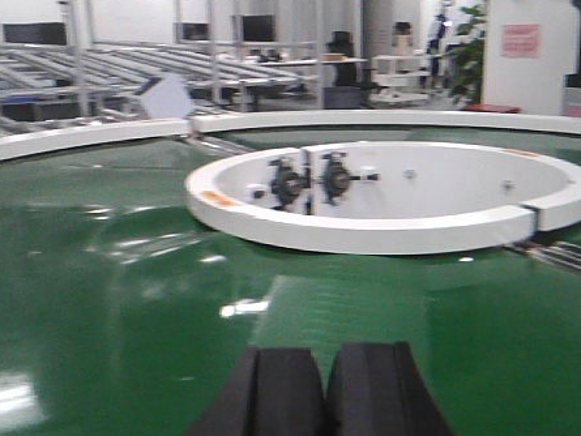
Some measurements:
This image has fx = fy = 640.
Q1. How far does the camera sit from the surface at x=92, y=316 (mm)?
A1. 594mm from the camera.

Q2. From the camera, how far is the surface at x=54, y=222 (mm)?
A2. Estimated at 883mm.

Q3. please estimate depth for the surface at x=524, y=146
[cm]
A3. Roughly 141.7cm from the viewpoint.

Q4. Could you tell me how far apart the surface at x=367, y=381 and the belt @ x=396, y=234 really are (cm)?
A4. 62.0cm

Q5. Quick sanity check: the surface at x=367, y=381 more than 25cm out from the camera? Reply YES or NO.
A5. NO.

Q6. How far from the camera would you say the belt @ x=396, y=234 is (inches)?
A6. 28.1in.

